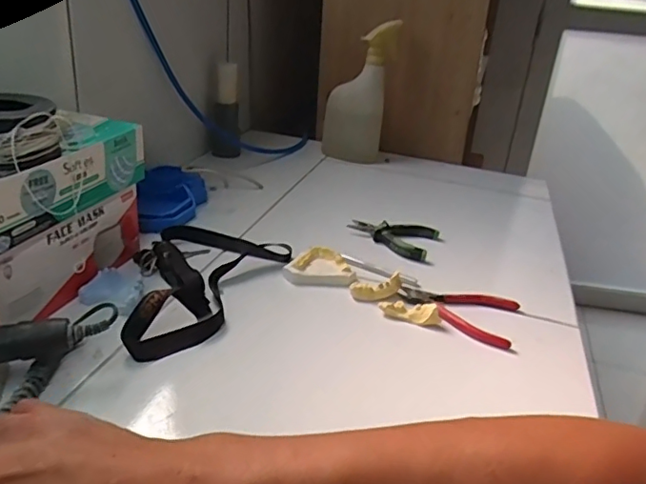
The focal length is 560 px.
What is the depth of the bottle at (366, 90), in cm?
98.8
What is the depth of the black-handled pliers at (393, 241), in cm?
72.6
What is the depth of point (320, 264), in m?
0.61
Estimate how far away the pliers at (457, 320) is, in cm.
57.9
